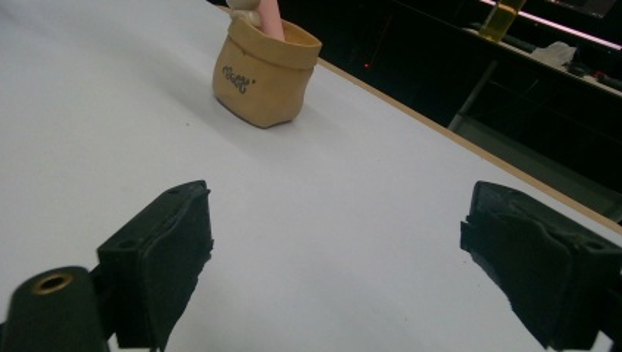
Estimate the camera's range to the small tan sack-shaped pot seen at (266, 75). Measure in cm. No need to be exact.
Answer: Approximately 25cm.
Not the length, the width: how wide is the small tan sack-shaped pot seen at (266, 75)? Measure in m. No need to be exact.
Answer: Probably around 0.08m.
